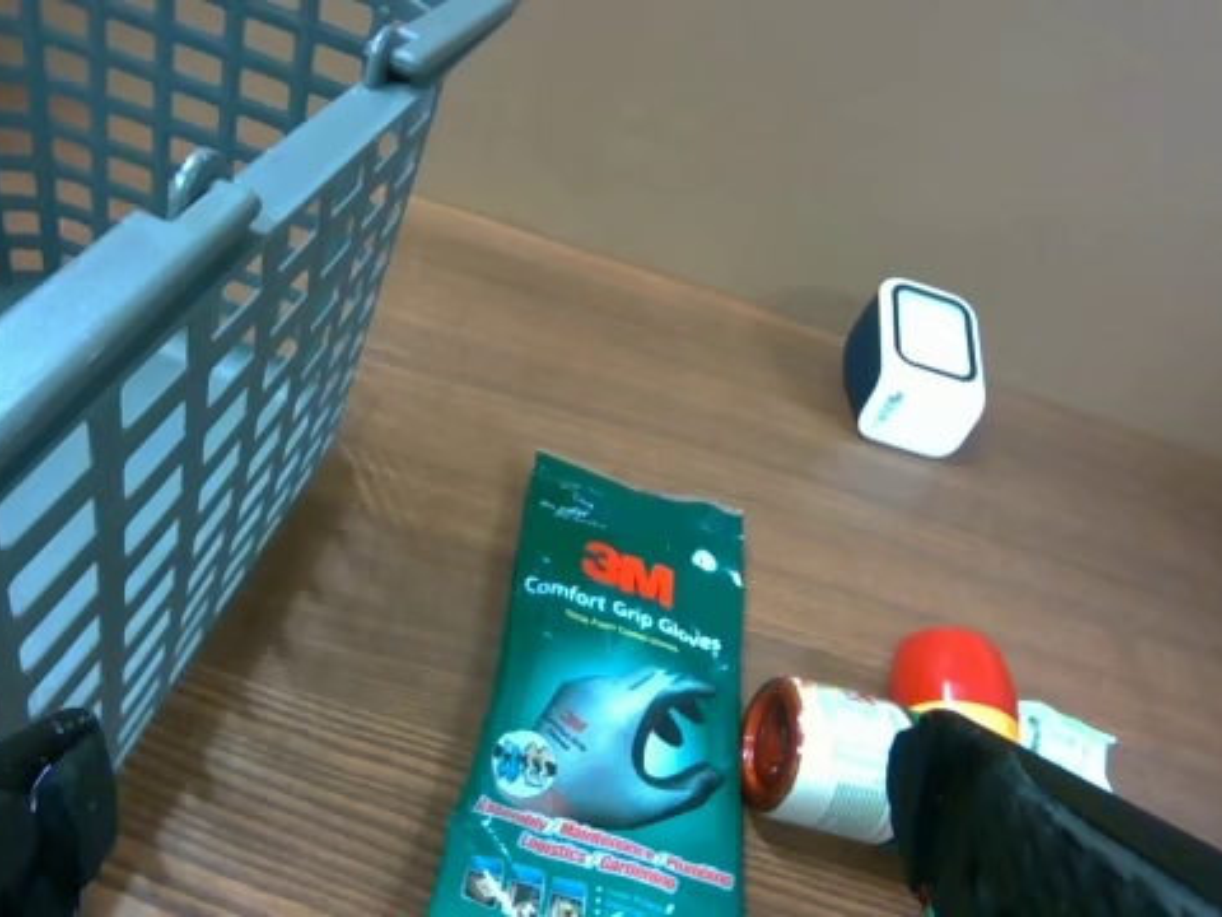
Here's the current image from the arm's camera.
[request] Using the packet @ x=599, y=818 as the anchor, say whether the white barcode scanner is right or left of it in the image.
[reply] right
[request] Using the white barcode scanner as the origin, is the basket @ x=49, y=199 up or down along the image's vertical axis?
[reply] up
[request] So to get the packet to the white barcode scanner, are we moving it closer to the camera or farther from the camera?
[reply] farther
